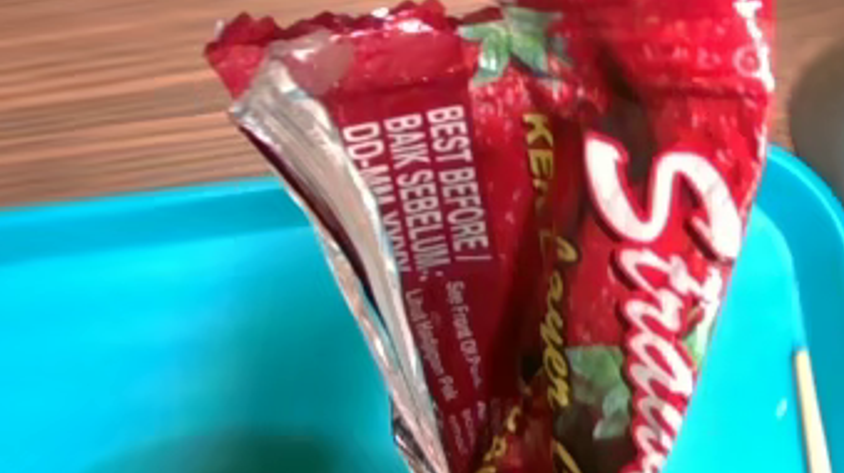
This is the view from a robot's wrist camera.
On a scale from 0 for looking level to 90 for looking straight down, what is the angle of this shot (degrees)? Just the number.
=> 84
